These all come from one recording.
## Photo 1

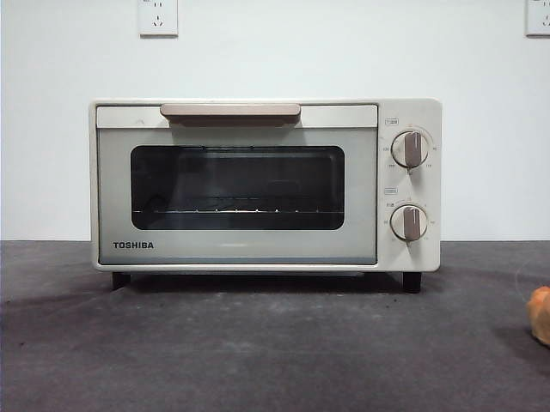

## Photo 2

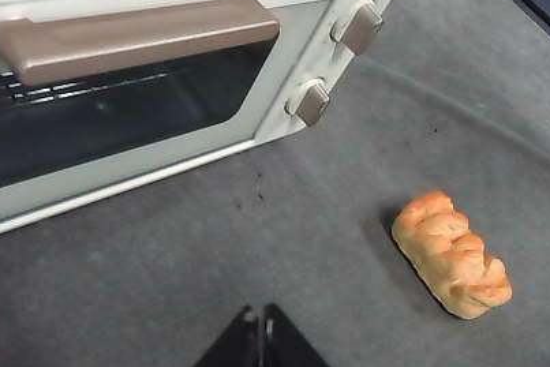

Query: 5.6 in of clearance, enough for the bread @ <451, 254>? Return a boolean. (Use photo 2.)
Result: true
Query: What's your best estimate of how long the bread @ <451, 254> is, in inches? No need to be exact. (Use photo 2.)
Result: around 4 in
